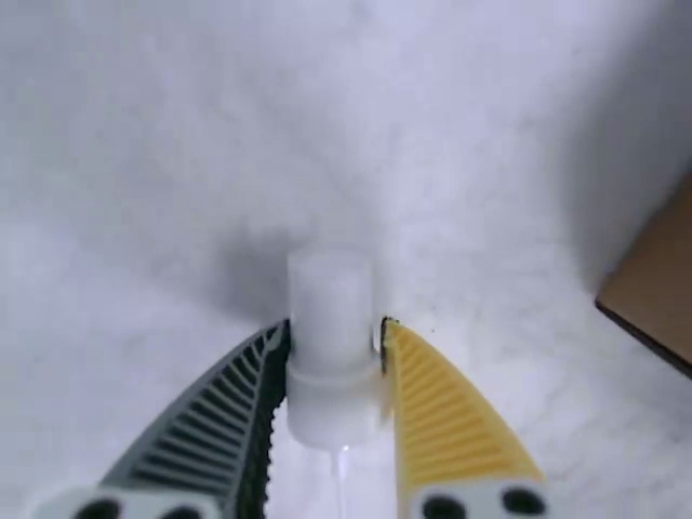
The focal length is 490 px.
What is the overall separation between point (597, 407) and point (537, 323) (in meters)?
0.033

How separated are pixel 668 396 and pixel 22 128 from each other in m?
0.176

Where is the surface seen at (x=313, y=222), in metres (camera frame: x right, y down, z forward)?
(-0.008, -0.009, 0.114)

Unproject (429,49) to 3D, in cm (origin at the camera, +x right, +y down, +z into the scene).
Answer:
(1.8, -4.5, 10.4)

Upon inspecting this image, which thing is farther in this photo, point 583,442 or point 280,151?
point 583,442

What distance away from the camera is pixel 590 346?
0.130m

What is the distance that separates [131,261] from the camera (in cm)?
11.4

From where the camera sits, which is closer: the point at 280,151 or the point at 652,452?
the point at 280,151

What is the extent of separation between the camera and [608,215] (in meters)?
0.119

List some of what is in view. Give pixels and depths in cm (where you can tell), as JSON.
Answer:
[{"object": "thin tube", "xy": [343, 470]}, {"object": "table", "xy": [163, 130], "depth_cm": 10.6}]

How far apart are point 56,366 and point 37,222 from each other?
37 millimetres

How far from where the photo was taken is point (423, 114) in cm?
10.8

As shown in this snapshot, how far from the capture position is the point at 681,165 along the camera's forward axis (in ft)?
0.381

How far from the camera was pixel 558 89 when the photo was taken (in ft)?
0.355

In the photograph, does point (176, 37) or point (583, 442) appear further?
point (583, 442)

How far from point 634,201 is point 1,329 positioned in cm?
15.6

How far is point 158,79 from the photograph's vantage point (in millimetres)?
102

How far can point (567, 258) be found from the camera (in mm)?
122
